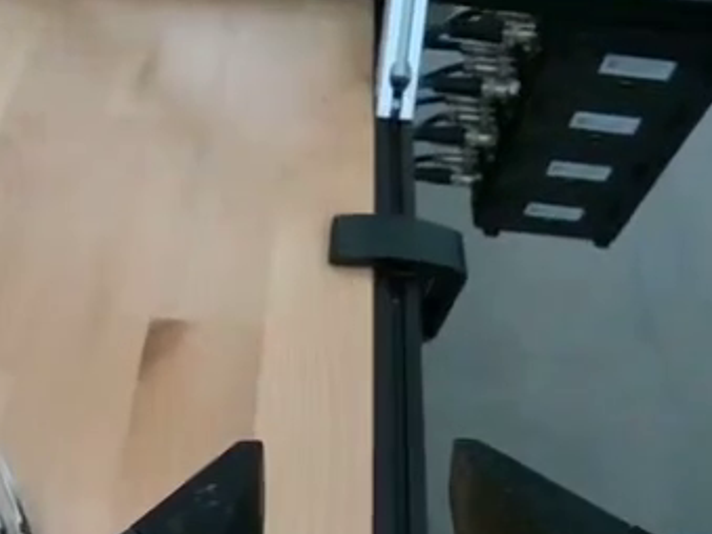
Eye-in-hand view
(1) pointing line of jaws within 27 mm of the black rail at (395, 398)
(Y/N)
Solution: N
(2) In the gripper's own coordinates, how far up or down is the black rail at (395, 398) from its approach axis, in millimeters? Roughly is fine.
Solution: 50 down
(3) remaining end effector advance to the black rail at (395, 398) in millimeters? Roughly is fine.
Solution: 152
